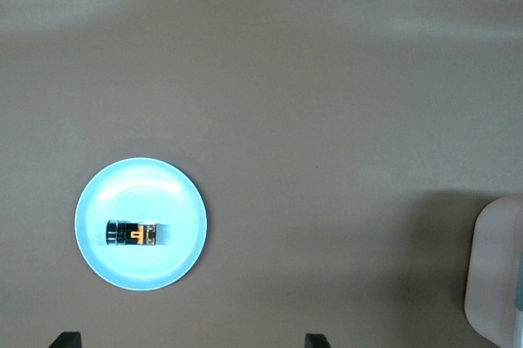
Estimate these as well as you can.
- the light blue plate est. width: 7 inches
